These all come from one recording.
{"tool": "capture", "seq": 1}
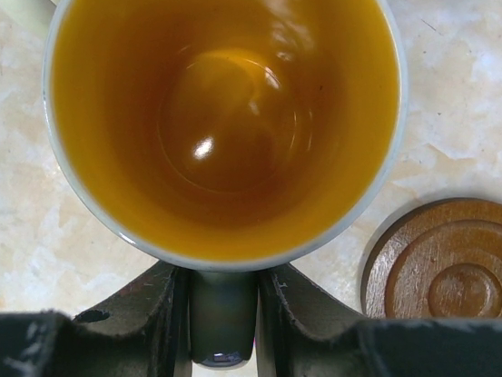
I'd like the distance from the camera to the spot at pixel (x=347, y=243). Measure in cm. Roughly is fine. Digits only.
23

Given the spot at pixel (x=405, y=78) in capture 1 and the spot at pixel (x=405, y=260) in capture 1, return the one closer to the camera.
spot at pixel (x=405, y=78) in capture 1

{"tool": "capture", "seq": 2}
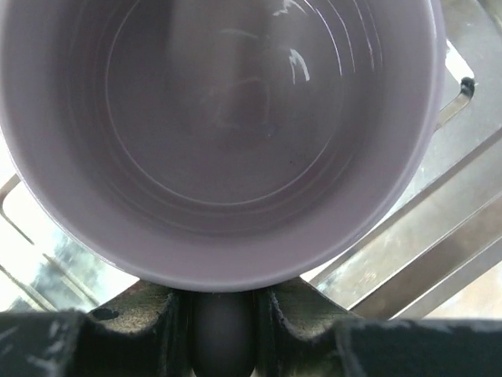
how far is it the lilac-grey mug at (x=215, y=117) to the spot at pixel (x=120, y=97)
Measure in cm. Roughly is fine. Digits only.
3

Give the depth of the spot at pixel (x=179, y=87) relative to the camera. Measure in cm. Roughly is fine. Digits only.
14

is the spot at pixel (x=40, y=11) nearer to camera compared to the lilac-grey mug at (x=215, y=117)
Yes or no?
yes

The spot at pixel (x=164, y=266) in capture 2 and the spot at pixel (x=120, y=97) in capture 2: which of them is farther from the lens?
spot at pixel (x=120, y=97) in capture 2

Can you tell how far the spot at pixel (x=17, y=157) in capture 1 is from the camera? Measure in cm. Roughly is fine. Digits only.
23

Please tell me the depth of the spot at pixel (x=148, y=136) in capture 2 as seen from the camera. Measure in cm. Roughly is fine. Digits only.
13

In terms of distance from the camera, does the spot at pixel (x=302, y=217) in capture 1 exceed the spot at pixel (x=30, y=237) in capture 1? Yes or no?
no

